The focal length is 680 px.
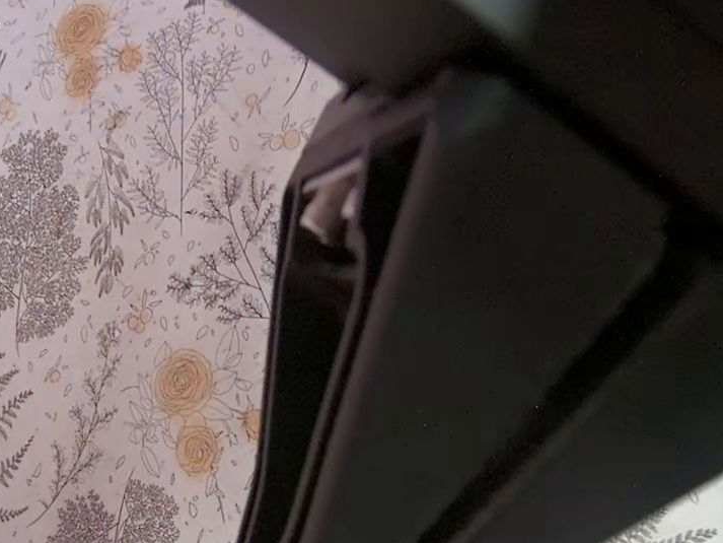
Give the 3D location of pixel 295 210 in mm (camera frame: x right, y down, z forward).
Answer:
(-11, -8, 105)

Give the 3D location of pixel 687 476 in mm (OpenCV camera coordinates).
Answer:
(32, 19, 70)

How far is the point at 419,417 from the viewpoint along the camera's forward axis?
0.07 meters

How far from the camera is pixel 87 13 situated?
53.4cm

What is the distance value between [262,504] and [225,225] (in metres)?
0.35

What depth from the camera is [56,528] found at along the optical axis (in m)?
0.38

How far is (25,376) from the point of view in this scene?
0.42 meters

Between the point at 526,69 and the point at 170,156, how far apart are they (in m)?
0.44

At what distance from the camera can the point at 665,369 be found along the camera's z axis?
0.218 feet

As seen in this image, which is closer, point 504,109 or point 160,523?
point 504,109

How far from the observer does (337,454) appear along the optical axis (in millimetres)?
66

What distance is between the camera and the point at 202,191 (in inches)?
17.75

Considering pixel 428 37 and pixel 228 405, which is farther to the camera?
pixel 228 405

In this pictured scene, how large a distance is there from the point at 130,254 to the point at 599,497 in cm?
41.5

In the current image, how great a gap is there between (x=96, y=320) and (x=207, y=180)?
4.38 inches

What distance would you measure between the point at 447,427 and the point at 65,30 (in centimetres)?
55.3

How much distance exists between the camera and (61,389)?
41.3cm

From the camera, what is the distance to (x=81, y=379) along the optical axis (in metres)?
0.41

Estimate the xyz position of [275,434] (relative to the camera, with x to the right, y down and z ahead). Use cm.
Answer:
(-1.3, 2.3, 9.9)

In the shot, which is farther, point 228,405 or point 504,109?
point 228,405

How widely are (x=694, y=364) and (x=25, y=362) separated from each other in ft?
1.45
